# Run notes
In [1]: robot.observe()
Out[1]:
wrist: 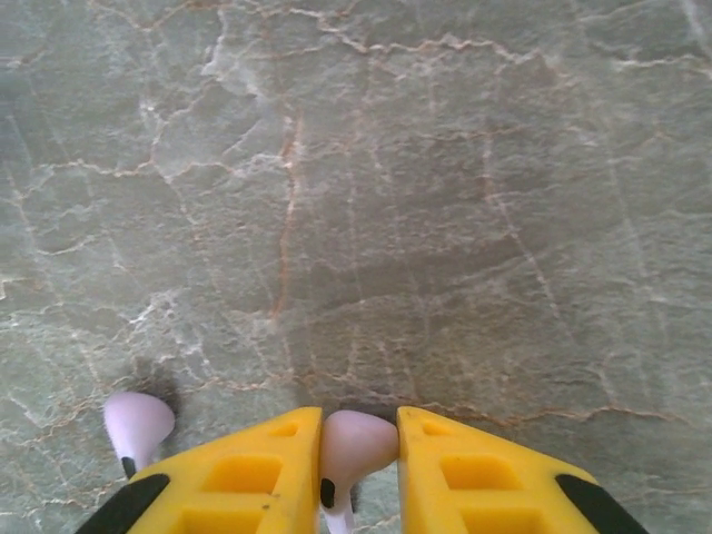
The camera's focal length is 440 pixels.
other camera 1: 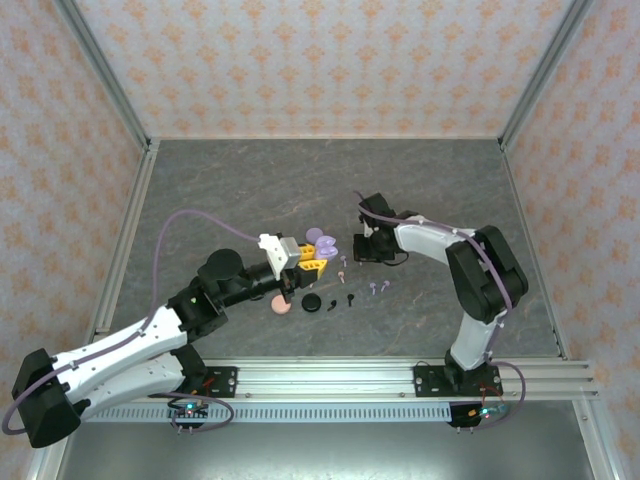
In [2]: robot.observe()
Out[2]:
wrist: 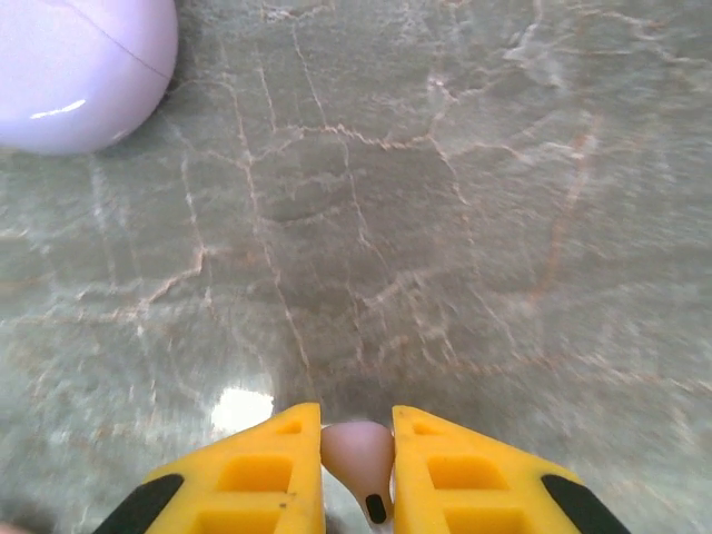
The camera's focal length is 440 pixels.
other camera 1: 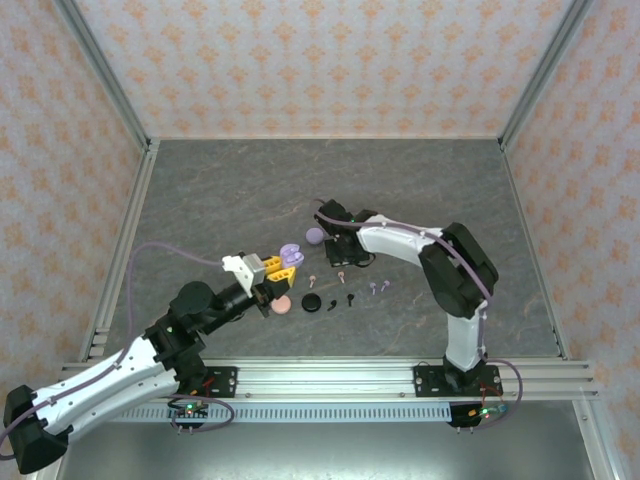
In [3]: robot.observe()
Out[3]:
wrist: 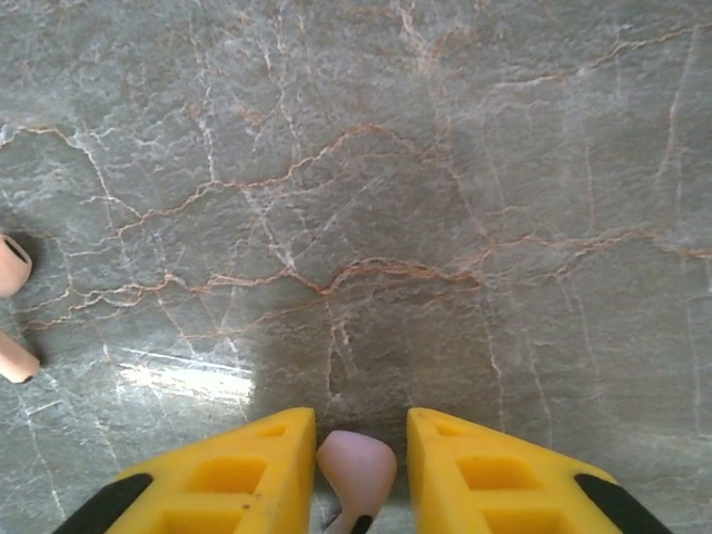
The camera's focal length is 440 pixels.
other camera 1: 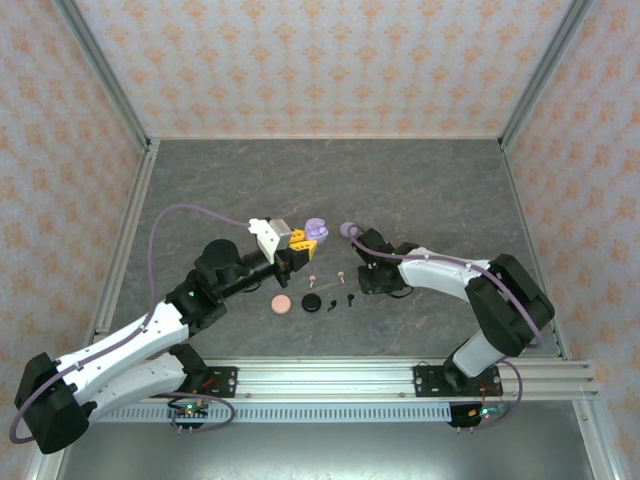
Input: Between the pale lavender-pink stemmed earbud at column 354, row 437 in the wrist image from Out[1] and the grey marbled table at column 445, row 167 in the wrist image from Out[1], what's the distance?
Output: 56 millimetres
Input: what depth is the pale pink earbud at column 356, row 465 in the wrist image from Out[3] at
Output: 83 millimetres
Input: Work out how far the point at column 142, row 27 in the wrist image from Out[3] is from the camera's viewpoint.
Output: 82 millimetres
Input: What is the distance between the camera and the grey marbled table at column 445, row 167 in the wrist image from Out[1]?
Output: 81 millimetres
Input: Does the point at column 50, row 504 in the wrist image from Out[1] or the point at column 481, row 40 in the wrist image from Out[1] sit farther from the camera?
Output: The point at column 50, row 504 in the wrist image from Out[1]
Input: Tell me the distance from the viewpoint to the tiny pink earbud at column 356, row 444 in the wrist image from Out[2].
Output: 88 millimetres
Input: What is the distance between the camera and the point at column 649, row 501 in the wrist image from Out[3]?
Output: 91 millimetres
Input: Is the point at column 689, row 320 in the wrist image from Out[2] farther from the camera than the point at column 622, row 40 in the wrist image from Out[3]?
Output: Yes
